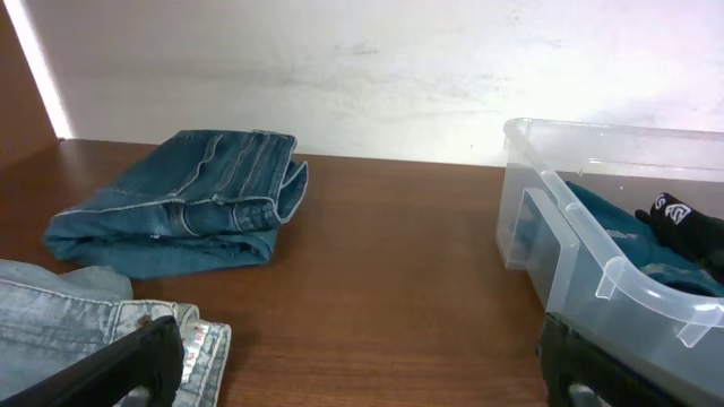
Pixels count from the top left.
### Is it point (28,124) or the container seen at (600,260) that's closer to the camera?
The container seen at (600,260)

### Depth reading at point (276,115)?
~60.5 cm

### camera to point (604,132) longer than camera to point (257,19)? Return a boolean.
False

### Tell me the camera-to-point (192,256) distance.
~36.0 cm

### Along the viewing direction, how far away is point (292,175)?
~43.9 cm

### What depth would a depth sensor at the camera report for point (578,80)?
~54.5 cm

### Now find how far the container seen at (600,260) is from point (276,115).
~52.2 cm

